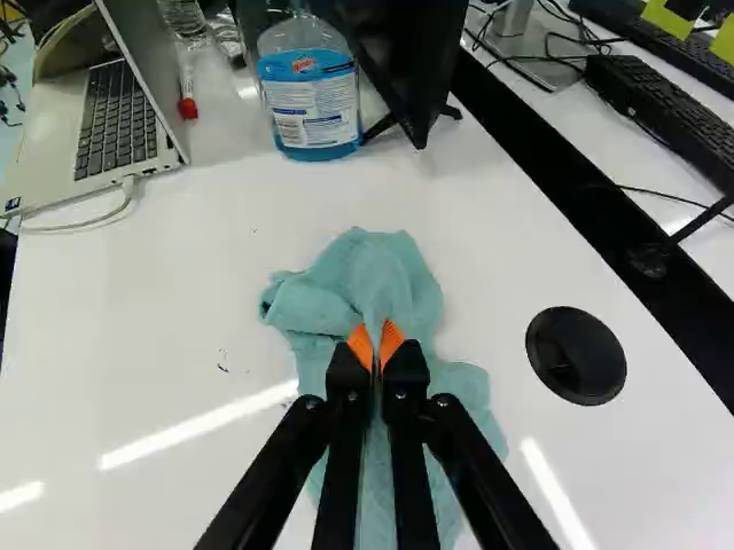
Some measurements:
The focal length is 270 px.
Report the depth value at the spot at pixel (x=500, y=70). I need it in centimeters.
43.7 cm.

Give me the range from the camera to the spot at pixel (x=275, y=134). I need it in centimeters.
33.0 cm.

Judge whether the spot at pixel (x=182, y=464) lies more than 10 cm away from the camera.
Yes.

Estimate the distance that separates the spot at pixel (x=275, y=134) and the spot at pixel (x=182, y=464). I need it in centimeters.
34.3 cm.

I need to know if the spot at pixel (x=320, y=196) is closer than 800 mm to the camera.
Yes.

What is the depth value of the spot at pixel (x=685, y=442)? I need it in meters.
0.217 m.

